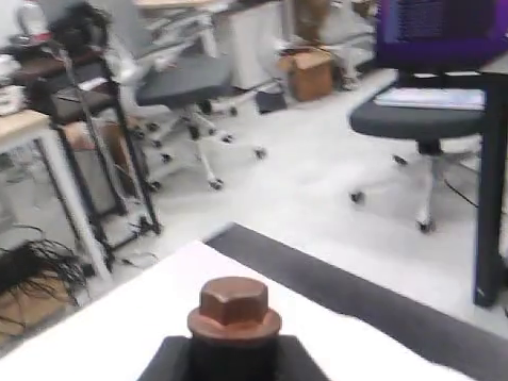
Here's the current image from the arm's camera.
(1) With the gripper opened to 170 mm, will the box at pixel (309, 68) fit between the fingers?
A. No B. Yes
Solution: A.
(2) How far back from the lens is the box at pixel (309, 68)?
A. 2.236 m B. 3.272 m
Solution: B.
